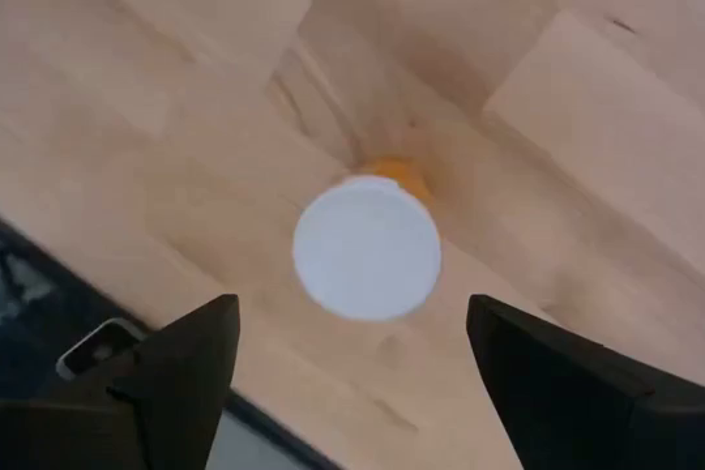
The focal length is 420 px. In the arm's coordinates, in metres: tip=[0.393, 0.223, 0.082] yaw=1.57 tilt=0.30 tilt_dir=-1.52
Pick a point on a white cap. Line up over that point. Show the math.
White cap: at (368, 248)
Where the gripper would land: (373, 276)
Offset right in the image ≈ -0.002 m
Offset up in the image ≈ 0.008 m
Image right, in the arm's axes = (cos(yaw), sin(yaw)) = (cos(1.57), sin(1.57)) = (0.001, 1.000)
Image up, in the arm's axes = (-sin(yaw), cos(yaw)) = (-1.000, 0.001)
Move = offset right · image right + offset up · image up = -0.002 · (0.001, 1.000) + 0.008 · (-1.000, 0.001) = (-0.008, -0.002) m
Target = tip + move = (0.393, 0.223) + (-0.008, -0.002) = (0.385, 0.221) m
Distance to move = √((-0.008)² + (-0.002)²) = 0.008 m
Lined up already (within 0.02 m)? 0.008 < 0.02, so yes
